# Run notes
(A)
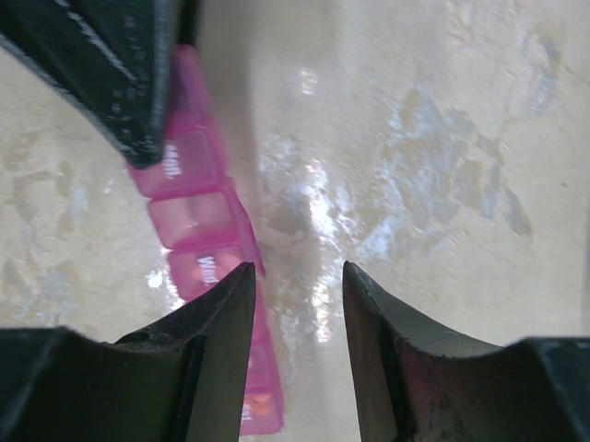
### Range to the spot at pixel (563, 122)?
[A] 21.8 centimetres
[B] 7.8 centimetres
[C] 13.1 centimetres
[A] 21.8 centimetres

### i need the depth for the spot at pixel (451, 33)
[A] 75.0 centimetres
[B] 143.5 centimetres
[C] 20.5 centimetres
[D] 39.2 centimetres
[C] 20.5 centimetres

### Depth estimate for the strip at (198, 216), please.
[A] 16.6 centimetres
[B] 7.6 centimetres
[A] 16.6 centimetres

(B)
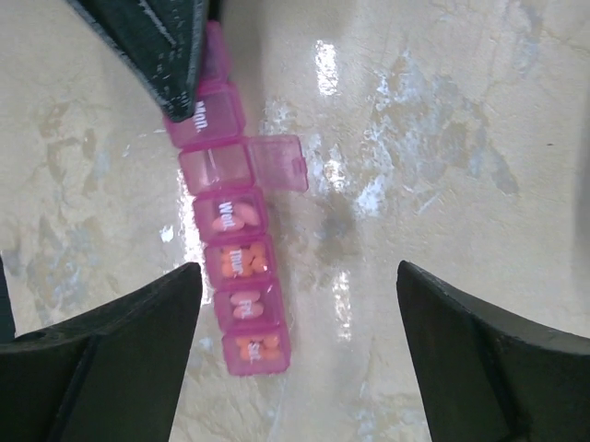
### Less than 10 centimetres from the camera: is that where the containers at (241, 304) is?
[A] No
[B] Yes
[A] No

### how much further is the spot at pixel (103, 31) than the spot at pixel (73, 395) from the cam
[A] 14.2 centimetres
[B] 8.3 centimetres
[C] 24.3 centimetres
[B] 8.3 centimetres

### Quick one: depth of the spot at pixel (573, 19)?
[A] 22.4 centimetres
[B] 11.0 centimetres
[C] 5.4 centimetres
[A] 22.4 centimetres

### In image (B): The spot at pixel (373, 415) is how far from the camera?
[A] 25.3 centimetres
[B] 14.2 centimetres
[A] 25.3 centimetres

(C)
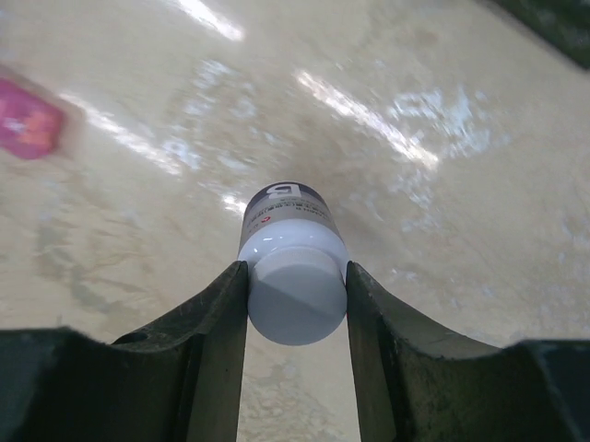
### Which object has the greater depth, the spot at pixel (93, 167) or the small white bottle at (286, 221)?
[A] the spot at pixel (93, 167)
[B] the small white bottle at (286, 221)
[A] the spot at pixel (93, 167)

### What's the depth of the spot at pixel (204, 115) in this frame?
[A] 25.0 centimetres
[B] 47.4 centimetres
[A] 25.0 centimetres

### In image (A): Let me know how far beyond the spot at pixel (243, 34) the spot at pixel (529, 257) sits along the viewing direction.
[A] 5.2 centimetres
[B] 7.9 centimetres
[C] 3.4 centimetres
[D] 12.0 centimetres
[C] 3.4 centimetres

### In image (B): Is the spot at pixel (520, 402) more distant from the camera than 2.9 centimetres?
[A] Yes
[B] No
[A] Yes

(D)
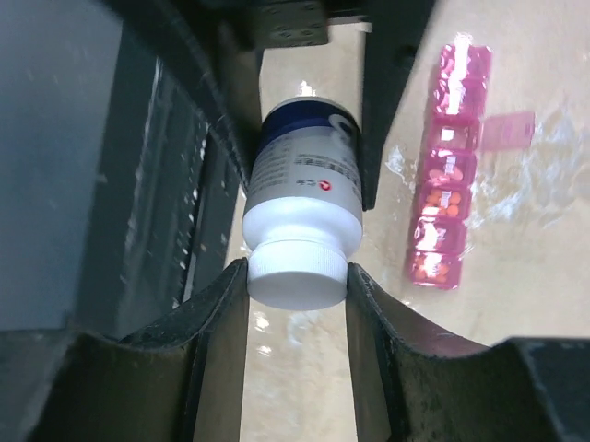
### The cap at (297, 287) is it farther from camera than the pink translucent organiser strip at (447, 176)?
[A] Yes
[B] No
[B] No

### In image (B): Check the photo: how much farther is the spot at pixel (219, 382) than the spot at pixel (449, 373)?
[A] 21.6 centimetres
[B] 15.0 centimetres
[B] 15.0 centimetres

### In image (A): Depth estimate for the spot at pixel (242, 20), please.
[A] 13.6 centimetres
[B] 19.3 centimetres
[B] 19.3 centimetres

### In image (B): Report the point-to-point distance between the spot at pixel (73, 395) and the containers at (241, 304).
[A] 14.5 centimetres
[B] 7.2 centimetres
[A] 14.5 centimetres

